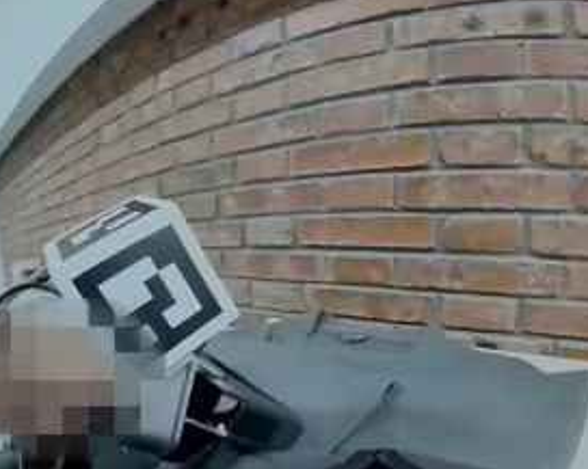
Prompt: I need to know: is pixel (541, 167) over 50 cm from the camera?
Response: Nope.

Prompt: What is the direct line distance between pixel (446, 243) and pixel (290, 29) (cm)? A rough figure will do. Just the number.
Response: 44

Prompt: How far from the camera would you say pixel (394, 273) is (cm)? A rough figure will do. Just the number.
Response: 48

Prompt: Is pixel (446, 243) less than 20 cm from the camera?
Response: Nope.

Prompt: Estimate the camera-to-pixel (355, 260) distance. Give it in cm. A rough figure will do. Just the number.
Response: 51

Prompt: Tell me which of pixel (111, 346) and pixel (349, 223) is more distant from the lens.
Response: pixel (349, 223)

